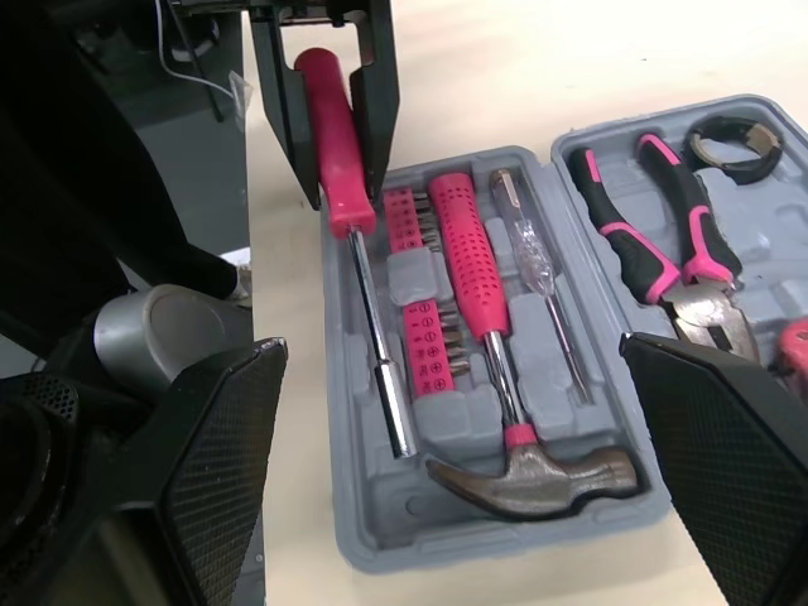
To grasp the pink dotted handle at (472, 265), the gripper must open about 2.1 centimetres.
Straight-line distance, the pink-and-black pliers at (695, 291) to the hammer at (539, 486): 10.7 centimetres.
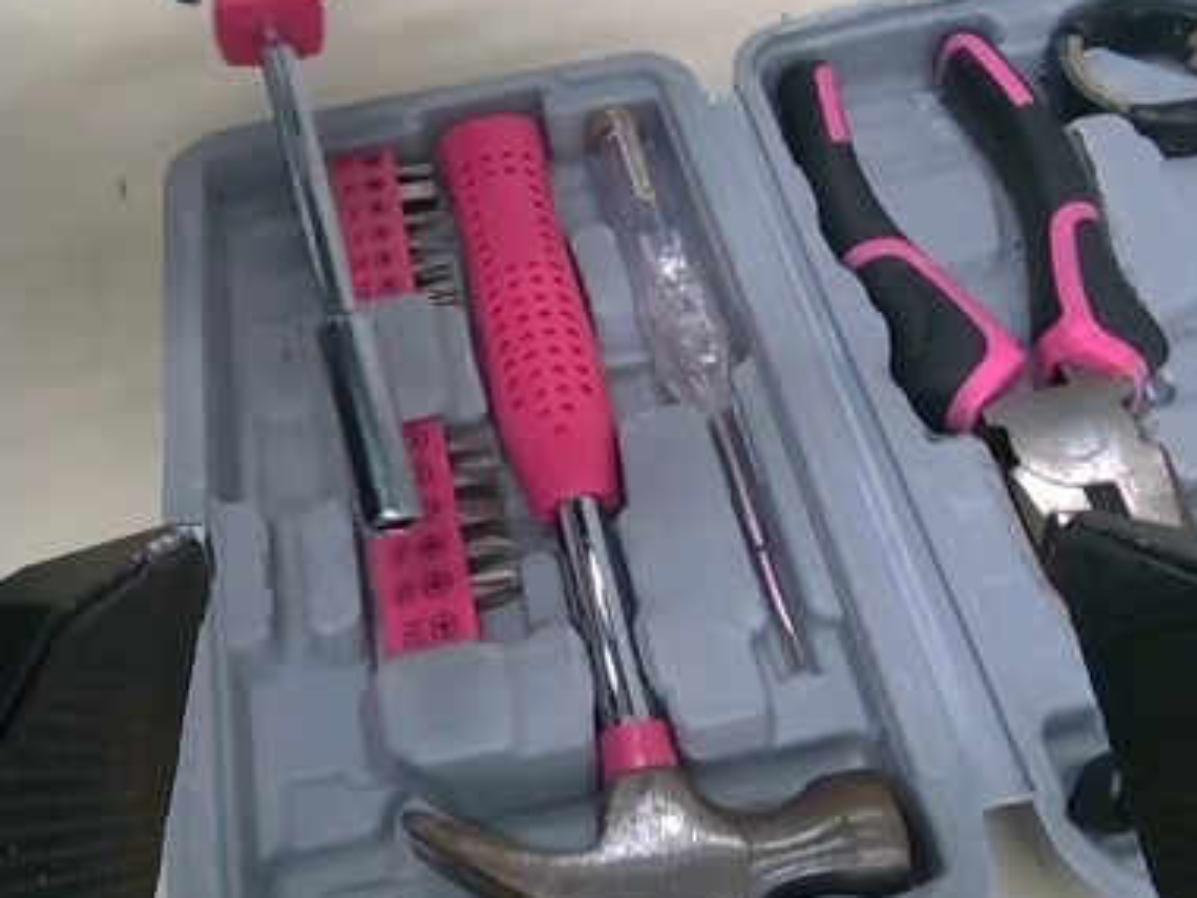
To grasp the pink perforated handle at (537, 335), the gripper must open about 2.1 centimetres.
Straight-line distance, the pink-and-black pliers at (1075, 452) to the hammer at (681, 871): 9.9 centimetres.
